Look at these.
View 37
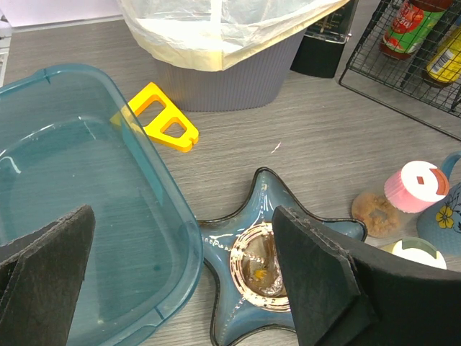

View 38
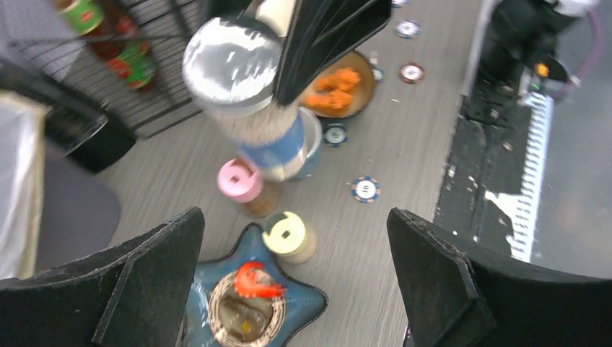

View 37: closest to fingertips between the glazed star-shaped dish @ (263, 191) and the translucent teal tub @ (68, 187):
the glazed star-shaped dish
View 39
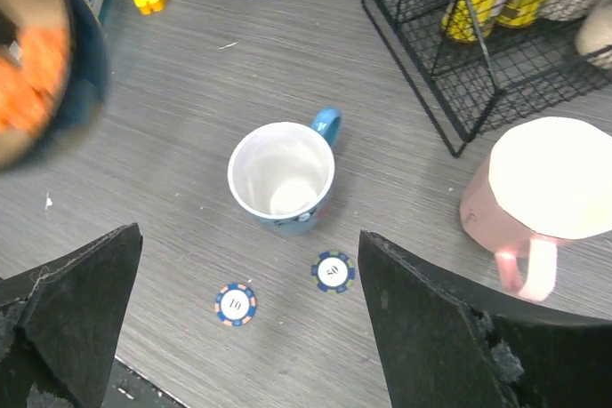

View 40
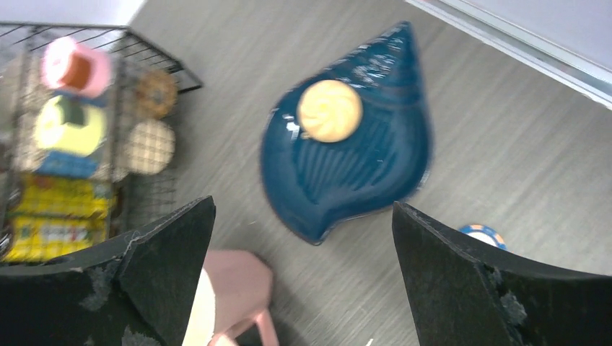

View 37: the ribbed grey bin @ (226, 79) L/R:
right
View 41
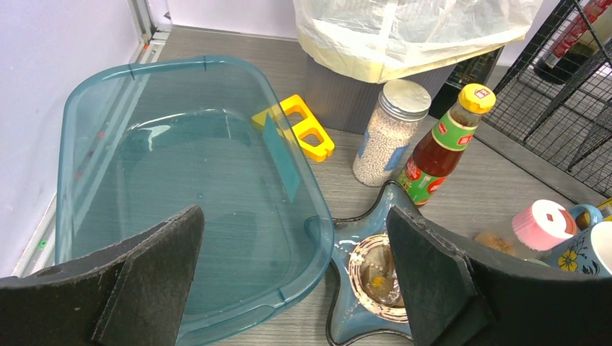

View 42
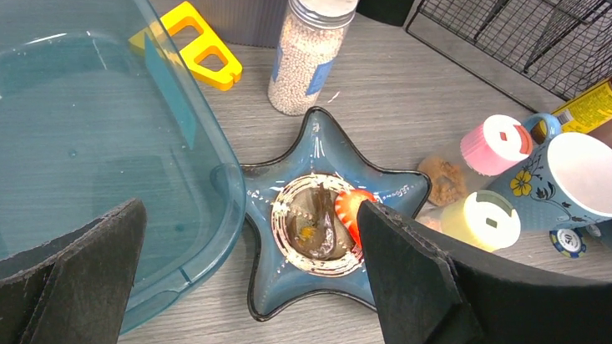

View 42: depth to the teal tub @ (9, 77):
392 millimeters
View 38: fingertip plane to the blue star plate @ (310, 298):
51 millimeters
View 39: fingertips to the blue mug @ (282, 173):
231 millimeters
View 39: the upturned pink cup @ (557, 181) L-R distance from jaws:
right by 201 millimeters
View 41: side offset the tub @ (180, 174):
left by 169 millimeters
